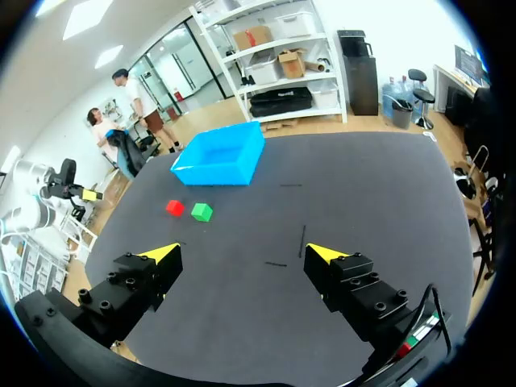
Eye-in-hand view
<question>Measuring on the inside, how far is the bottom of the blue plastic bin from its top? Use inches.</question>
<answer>Around 2.8 inches.</answer>
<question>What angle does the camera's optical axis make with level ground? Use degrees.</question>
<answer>Around 47 degrees.</answer>
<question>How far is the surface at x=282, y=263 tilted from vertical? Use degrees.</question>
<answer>Around 90 degrees.</answer>
